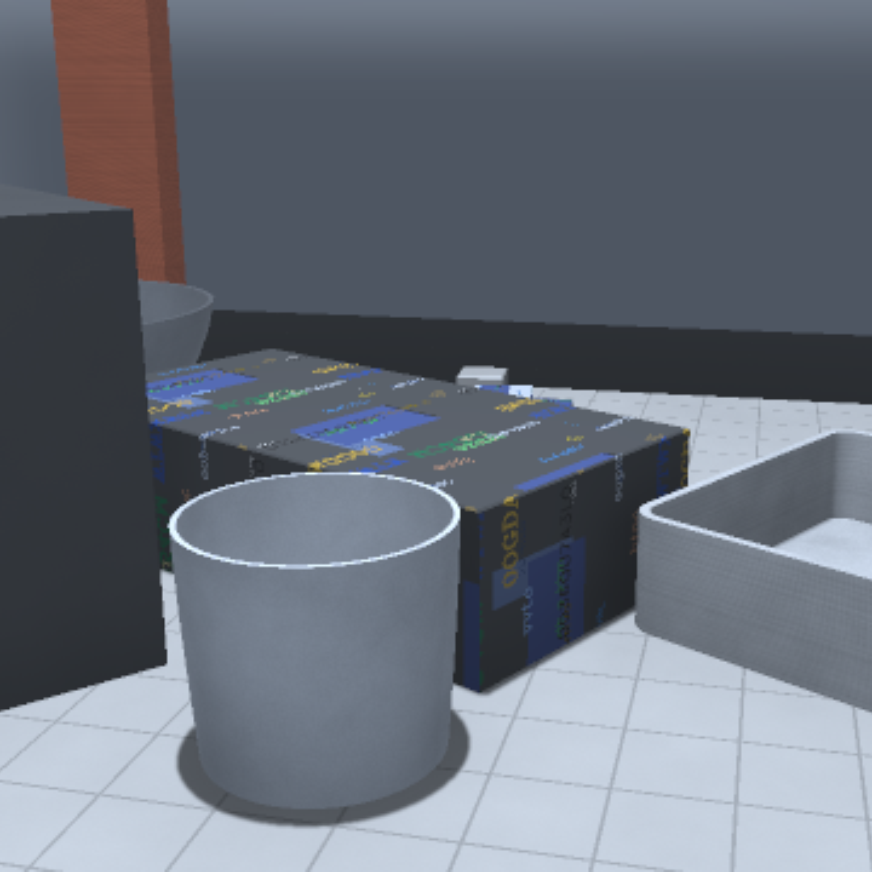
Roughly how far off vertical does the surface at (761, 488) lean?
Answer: 0°
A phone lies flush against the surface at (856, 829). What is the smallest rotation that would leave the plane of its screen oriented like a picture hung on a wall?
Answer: 90°
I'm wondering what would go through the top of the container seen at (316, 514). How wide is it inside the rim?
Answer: 3.1 inches
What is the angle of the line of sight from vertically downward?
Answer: 74°
